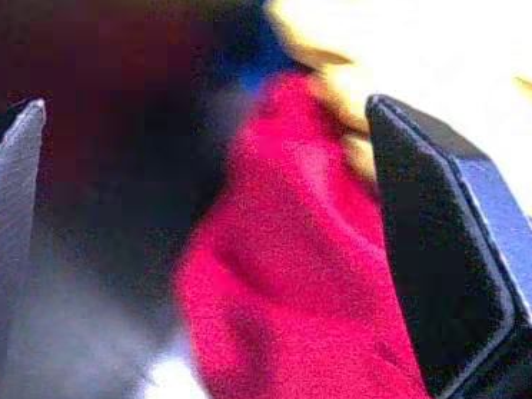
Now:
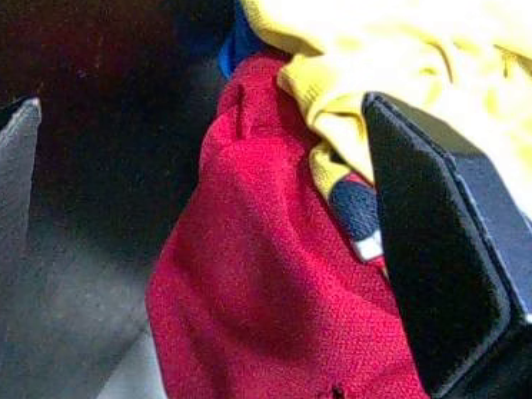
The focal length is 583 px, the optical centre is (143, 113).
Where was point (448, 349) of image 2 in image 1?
on the gripper
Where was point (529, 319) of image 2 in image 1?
on the gripper
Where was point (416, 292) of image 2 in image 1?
on the gripper
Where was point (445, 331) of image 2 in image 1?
on the gripper
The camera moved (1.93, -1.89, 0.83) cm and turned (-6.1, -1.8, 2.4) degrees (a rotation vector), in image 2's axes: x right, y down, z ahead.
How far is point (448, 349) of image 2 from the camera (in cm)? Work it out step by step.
In image 1: it moves with the camera, so can't triangulate
Depth by eye ≈ 7.8 cm
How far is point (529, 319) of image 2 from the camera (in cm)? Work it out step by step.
In image 1: it moves with the camera, so can't triangulate
Depth by eye ≈ 6.4 cm
